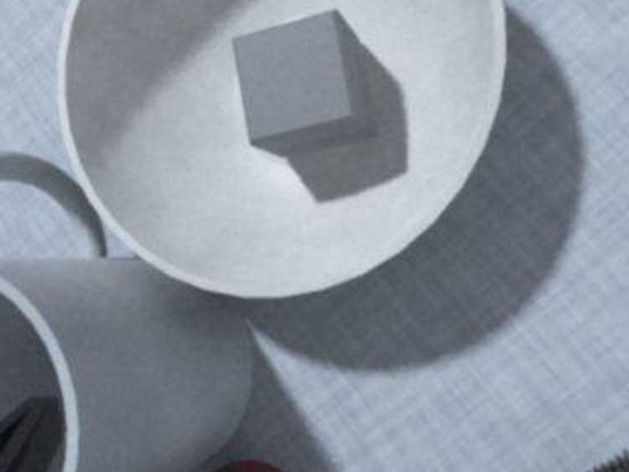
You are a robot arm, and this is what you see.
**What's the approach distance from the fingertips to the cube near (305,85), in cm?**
14.2 centimetres

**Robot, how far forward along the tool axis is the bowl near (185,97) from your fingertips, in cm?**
18.7 centimetres

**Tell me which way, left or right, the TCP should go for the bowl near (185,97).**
left

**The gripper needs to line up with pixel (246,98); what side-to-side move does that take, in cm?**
2.8 centimetres left

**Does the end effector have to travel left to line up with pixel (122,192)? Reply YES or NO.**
YES

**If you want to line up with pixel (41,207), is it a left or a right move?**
left

